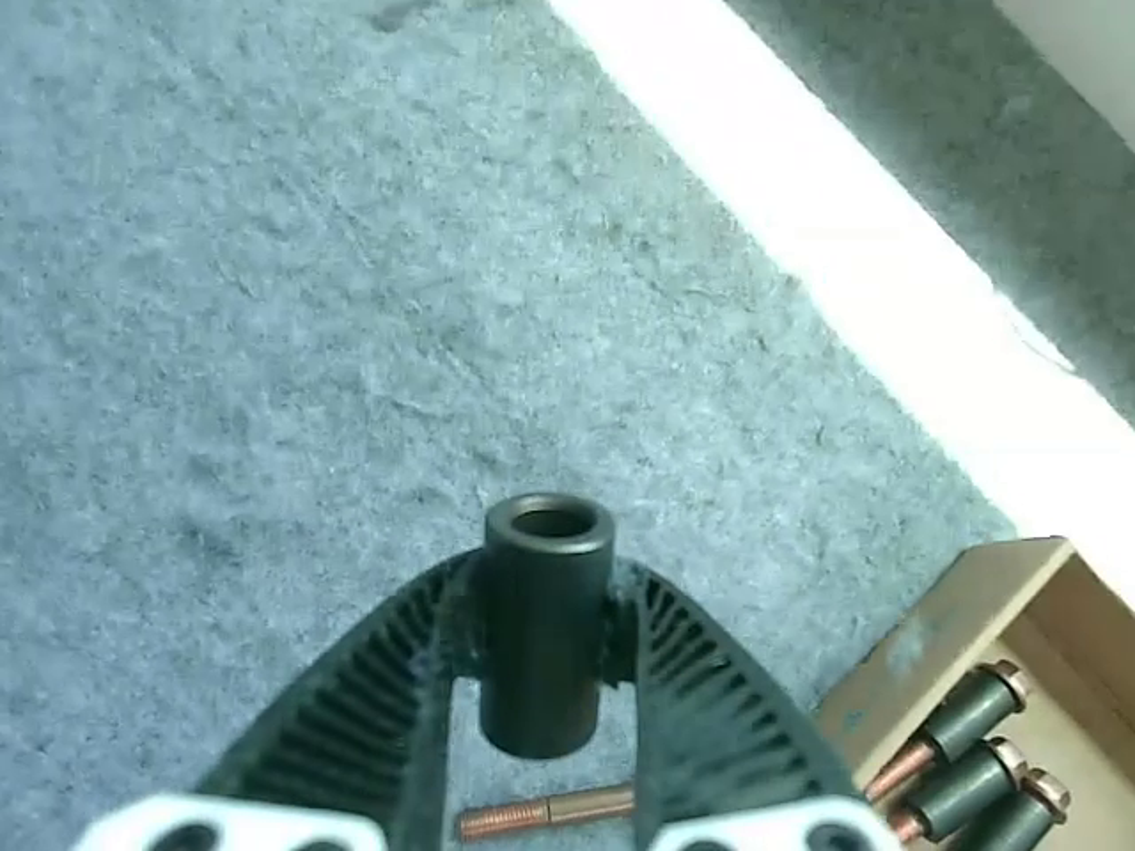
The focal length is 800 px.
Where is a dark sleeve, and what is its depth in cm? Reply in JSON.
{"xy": [548, 655], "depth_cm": 11.4}
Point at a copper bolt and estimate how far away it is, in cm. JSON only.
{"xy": [541, 816], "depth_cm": 26.1}
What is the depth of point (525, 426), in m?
0.295
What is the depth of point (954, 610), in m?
0.280
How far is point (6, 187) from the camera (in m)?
0.278
